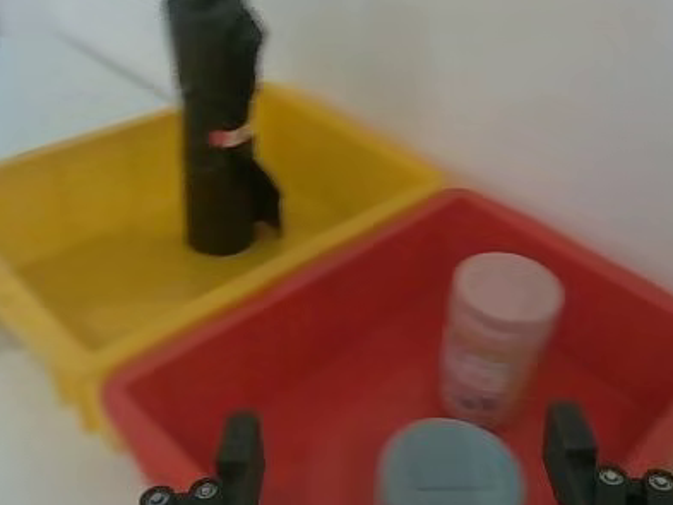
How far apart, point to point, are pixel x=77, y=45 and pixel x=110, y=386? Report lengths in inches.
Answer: About 19.5 inches.
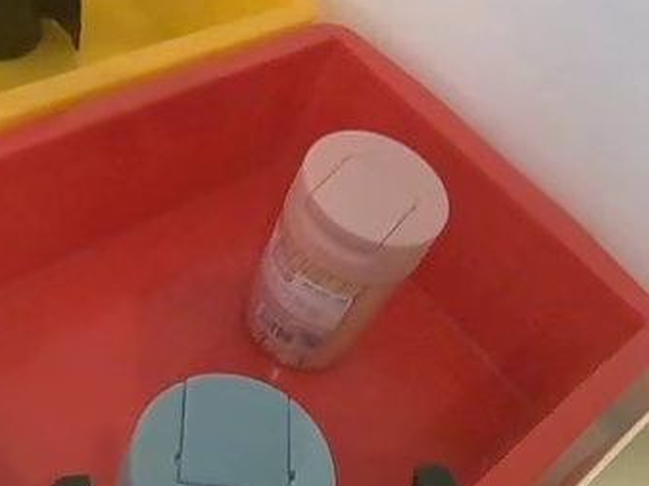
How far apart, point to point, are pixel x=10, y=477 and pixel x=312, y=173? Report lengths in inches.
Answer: About 5.5 inches.
